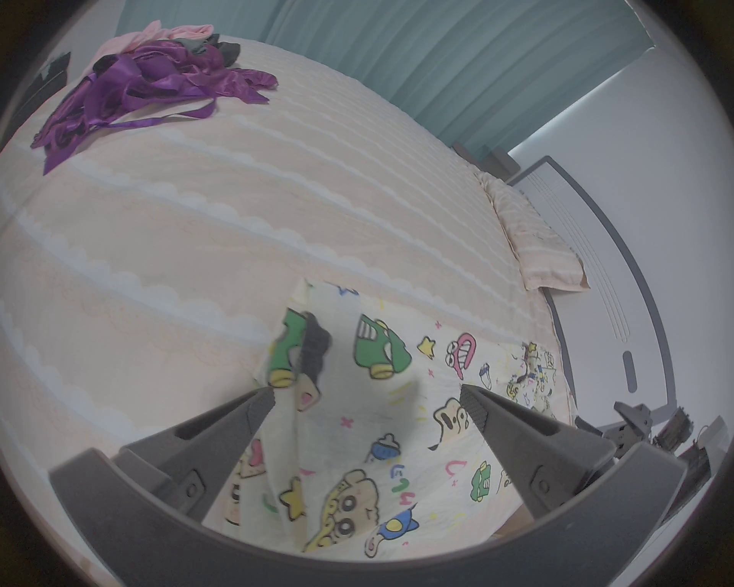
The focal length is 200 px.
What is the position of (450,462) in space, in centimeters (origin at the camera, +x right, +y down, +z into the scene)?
(6.9, 13.6, 12.1)

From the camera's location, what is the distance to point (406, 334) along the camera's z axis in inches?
6.31

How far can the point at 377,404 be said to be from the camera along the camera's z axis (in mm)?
119

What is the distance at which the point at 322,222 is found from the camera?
175 millimetres

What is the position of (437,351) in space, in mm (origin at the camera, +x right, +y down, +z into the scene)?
(70, 56, 180)

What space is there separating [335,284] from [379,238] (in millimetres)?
84

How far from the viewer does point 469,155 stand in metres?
1.147

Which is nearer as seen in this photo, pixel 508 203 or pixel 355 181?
pixel 355 181

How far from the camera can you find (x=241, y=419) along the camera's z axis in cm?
6.0

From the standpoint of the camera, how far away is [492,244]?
45.9cm

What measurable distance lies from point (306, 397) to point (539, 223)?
3.594ft

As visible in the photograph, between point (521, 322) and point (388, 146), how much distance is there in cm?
48.1

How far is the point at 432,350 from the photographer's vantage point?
6.97 inches

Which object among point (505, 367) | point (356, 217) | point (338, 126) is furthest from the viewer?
point (338, 126)

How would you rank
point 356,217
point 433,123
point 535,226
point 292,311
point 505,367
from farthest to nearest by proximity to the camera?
point 433,123, point 535,226, point 505,367, point 356,217, point 292,311

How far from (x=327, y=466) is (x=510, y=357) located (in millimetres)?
257

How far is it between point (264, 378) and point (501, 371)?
28.5 cm

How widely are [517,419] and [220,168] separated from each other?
0.258 metres

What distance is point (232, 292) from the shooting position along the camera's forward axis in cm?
11.2

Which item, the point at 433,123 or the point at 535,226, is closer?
the point at 535,226

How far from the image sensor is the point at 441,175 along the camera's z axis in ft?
1.582

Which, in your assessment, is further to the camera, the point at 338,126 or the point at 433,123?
the point at 433,123

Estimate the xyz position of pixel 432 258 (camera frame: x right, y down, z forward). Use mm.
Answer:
(90, -47, 255)
